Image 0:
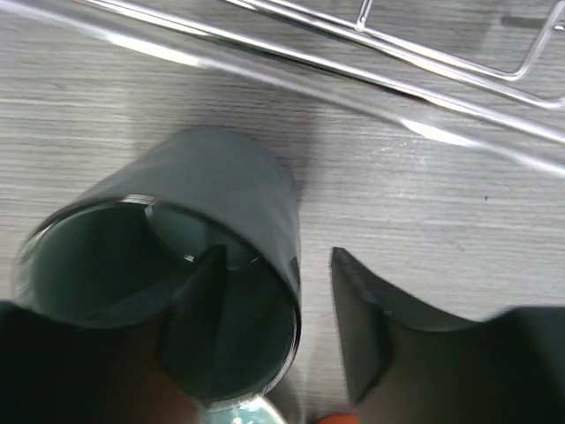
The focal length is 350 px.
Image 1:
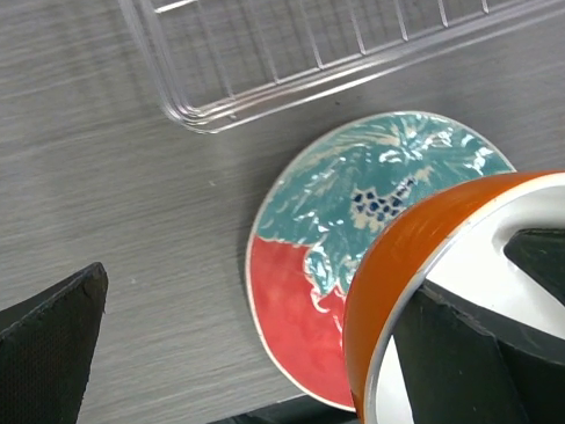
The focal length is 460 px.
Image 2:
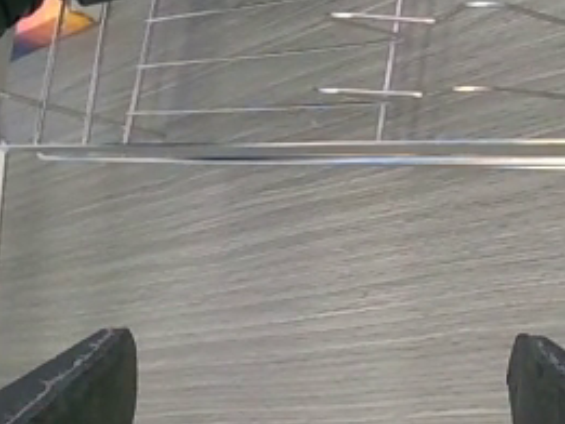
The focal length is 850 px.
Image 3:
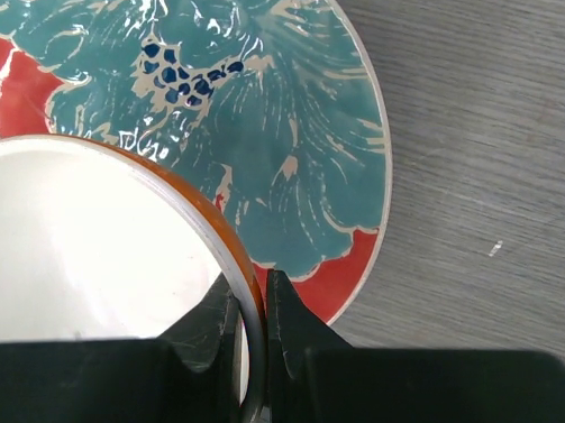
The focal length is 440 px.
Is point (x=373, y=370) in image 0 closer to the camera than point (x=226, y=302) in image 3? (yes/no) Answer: yes
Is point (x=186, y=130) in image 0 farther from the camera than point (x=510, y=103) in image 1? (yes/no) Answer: no
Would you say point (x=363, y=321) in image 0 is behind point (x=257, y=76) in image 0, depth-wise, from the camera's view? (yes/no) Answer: no
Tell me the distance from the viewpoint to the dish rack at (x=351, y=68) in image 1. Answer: around 0.320 meters
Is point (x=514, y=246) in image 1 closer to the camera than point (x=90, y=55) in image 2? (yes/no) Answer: yes
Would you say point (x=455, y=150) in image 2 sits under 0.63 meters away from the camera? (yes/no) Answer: yes
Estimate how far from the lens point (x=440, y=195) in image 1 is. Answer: around 0.150 meters
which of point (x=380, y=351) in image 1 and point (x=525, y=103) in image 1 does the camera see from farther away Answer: point (x=525, y=103) in image 1
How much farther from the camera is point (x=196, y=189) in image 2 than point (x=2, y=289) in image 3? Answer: 0.364 meters
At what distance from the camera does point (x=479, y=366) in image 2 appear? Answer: around 0.366 meters
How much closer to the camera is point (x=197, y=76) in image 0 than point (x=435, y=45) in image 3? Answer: 0.034 meters
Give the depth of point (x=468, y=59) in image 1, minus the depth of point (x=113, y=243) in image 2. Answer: -0.219 meters
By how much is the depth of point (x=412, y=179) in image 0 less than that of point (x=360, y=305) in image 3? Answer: 0.053 meters
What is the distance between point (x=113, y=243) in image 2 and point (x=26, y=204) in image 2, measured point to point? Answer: around 0.113 meters
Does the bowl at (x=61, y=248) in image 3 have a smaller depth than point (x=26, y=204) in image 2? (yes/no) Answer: yes
